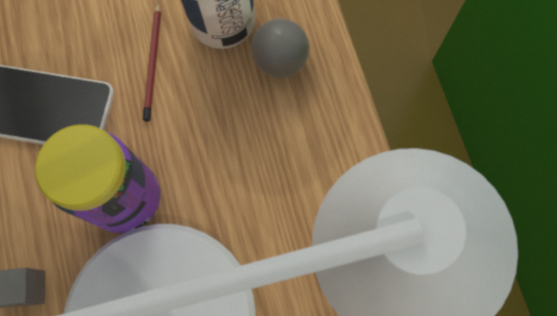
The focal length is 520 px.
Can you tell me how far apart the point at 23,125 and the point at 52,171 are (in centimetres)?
15.2

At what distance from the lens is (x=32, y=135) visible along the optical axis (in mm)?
499

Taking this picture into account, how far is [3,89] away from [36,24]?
7.7 centimetres

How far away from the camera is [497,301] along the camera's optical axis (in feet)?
0.972

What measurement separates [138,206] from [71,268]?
100 mm

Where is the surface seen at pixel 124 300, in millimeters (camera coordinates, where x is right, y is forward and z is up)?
(-76, 256, -70)

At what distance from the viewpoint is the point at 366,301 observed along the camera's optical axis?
11.10 inches

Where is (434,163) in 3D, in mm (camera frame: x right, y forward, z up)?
(90, 298, -3)

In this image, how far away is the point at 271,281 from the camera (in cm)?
24.5

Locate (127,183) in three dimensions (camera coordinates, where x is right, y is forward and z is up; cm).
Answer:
(-11.3, 39.4, -1.9)

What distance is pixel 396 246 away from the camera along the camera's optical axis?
0.235 metres

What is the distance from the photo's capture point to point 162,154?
0.499 metres

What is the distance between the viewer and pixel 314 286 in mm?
460

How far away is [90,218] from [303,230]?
0.183 m

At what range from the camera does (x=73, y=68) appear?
1.729 ft

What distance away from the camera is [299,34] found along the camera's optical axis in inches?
18.78
